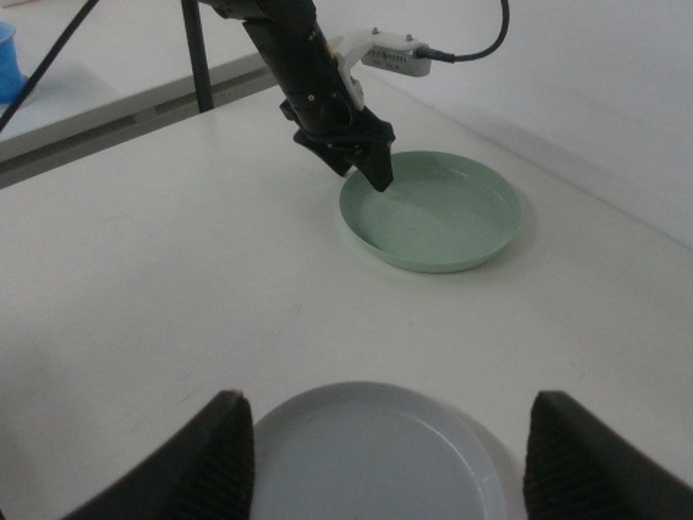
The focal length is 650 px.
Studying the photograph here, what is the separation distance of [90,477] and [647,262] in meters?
0.509

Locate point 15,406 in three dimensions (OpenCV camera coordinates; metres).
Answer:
(-0.251, 0.111, 0.503)

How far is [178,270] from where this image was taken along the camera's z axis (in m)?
0.608

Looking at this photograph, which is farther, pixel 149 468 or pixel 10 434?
pixel 10 434

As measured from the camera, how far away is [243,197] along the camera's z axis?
2.250 feet

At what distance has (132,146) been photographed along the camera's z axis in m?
0.761

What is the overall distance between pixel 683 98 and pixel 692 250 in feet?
0.478

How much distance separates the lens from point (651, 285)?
59.1 cm

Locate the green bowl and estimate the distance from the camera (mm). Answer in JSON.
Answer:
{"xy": [436, 221], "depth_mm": 639}

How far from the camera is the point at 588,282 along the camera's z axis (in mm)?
592

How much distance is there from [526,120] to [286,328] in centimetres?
37.6

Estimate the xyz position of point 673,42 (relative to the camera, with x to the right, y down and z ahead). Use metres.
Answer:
(0.287, -0.190, 0.569)

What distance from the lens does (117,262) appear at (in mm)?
619

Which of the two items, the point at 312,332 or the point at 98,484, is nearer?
the point at 98,484

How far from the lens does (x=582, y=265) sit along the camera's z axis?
611mm

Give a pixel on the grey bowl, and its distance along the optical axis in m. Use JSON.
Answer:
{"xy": [361, 426], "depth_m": 0.477}

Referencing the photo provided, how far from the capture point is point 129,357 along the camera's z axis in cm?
53.7

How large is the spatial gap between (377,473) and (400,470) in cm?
1.6

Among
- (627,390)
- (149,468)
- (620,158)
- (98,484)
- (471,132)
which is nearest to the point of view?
(149,468)
